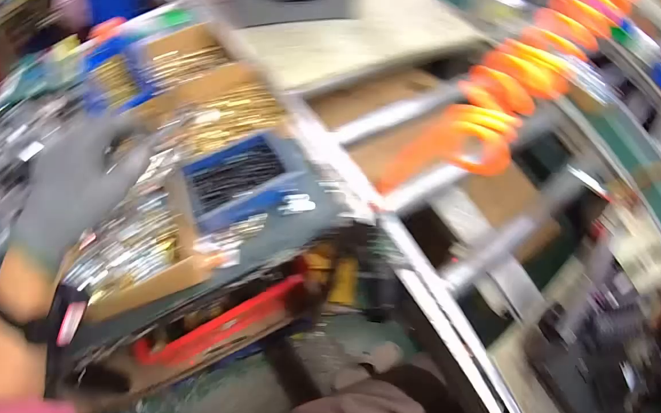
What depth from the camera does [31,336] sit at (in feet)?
0.616

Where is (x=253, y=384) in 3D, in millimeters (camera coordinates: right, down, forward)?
(-235, 562, 994)

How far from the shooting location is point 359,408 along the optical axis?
1.526 feet

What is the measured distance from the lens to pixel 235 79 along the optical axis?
53.5 cm

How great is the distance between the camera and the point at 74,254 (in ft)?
1.213

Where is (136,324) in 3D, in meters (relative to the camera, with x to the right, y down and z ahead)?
(-0.232, 0.141, 0.362)

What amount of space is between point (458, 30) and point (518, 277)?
2.122 feet

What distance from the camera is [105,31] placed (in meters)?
0.602

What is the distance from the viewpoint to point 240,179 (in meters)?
0.442

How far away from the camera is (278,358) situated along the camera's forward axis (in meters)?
1.063

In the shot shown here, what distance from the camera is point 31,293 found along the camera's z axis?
7.11 inches

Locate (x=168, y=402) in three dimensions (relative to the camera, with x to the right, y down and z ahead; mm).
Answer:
(-513, 631, 921)

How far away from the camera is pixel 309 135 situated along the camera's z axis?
559 millimetres
